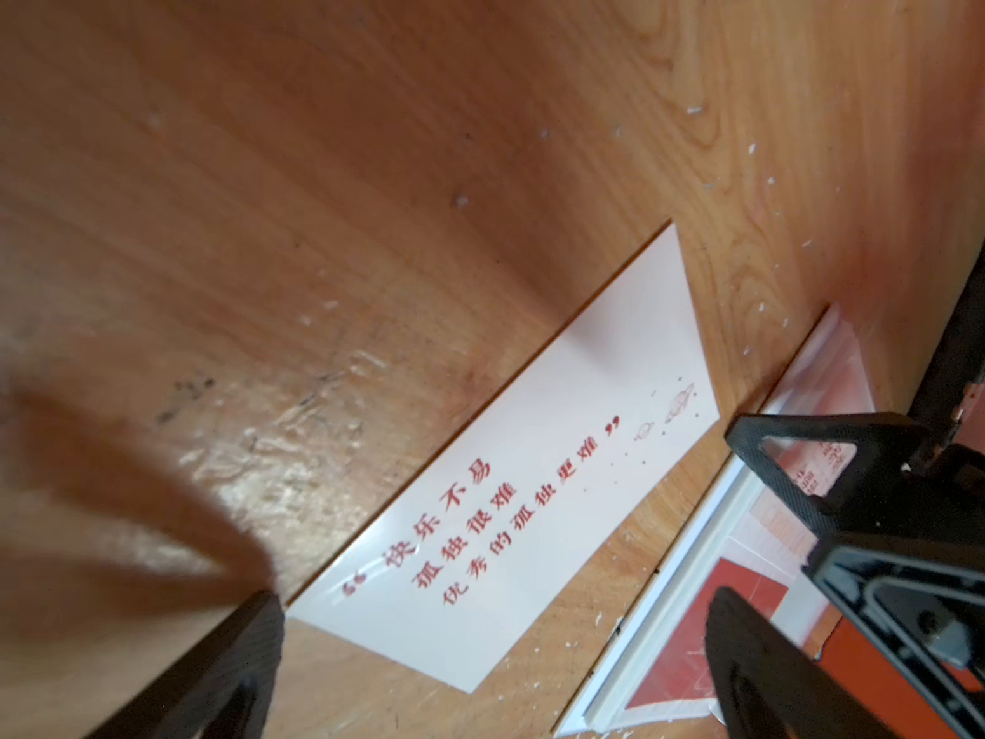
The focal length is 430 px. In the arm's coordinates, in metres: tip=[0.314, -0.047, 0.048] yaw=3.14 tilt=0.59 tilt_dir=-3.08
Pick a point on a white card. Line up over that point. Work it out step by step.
White card: pixel (475, 546)
Going straight down, the gripper lands at: (434, 527)
Error right in the image ~ 0.013 m
Error up in the image ~ -0.014 m
Image right, in the arm's axes = (cos(yaw), sin(yaw)) = (cos(3.14), sin(3.14)) = (-1.000, 0.002)
Image up, in the arm's axes = (-sin(yaw), cos(yaw)) = (-0.002, -1.000)
Move = error right * image right + error up * image up = 0.013 * (-1.000, 0.002) + (-0.014) * (-0.002, -1.000) = (-0.013, 0.014) m
New position = tip + move = (0.314, -0.047) + (-0.013, 0.014) = (0.301, -0.033) m
Distance to move = sqrt((-0.013)**2 + 0.014**2) = 0.019 m
Lined up before the move (within 0.02 m)? 0.019 < 0.02, so yes
